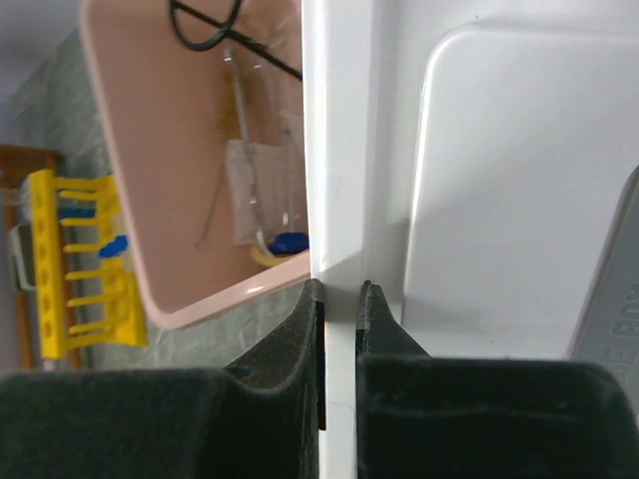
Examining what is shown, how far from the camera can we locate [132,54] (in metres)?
0.406

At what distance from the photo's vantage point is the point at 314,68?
0.380 ft

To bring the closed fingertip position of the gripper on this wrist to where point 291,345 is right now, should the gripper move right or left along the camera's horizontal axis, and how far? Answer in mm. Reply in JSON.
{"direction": "left", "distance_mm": 17}

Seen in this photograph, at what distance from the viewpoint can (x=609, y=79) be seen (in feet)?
0.349

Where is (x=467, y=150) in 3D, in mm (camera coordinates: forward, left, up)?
(121, -43, 26)

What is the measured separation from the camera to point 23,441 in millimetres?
33

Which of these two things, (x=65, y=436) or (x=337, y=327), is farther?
(x=337, y=327)

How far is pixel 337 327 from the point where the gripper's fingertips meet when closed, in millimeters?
51

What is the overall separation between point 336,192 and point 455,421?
101mm

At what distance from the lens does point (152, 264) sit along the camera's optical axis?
1.109ft

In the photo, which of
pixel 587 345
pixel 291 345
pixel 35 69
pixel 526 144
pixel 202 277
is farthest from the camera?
pixel 35 69

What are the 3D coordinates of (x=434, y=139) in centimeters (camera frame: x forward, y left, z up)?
(12.2, -3.3, 2.9)

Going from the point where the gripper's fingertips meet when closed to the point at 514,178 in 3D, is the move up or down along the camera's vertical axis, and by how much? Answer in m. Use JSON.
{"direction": "up", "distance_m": 0.036}

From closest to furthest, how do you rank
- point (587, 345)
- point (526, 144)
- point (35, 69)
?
point (526, 144) → point (587, 345) → point (35, 69)

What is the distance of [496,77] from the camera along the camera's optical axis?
112mm

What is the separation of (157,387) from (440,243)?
11.3 centimetres

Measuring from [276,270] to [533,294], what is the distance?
0.150 metres

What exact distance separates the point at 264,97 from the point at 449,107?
35.5 cm

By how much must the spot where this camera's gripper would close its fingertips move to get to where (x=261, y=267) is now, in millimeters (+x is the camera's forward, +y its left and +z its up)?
(249, 63, -7)

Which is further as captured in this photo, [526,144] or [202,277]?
[202,277]

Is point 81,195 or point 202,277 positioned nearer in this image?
point 202,277

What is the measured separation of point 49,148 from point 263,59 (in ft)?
1.631

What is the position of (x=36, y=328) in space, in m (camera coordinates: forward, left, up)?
(0.785, 0.475, -0.151)

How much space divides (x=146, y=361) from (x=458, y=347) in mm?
546

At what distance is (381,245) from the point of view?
0.451ft

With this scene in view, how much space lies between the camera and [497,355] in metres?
0.149

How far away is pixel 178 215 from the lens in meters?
0.367
